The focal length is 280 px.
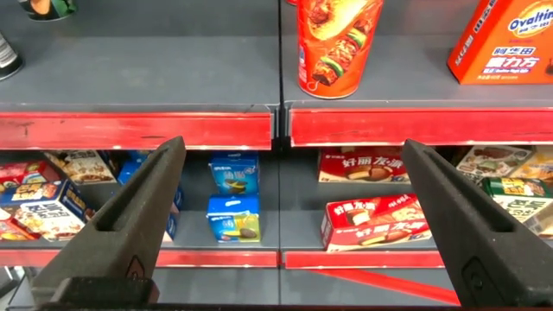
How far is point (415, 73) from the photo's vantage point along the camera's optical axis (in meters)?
0.310

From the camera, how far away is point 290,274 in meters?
0.633

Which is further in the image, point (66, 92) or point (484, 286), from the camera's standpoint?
point (66, 92)

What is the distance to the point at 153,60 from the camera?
339mm

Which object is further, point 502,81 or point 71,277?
point 502,81

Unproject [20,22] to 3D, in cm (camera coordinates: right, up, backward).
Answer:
(-37.4, 19.5, -40.6)

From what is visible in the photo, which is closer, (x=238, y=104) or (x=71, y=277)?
(x=71, y=277)

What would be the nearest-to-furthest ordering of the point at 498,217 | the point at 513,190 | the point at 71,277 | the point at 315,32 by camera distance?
the point at 71,277 < the point at 498,217 < the point at 315,32 < the point at 513,190

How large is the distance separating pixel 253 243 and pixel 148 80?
0.367 meters

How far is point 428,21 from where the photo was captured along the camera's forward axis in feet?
1.230

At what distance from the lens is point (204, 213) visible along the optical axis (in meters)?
0.594

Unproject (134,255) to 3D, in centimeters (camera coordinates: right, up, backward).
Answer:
(-3.9, -2.7, -7.7)

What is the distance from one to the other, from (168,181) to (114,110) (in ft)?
0.794

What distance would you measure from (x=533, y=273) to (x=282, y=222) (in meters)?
0.532

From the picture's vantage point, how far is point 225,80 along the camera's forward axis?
12.30 inches

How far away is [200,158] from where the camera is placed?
2.253 ft

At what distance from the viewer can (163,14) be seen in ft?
1.340

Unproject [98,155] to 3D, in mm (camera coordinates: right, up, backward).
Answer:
(-375, 1, -586)

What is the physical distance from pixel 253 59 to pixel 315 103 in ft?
0.339

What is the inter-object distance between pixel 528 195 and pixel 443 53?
0.329m

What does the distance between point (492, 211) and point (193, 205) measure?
23.08 inches

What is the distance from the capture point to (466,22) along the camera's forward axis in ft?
1.224

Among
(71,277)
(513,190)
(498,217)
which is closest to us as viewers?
(71,277)
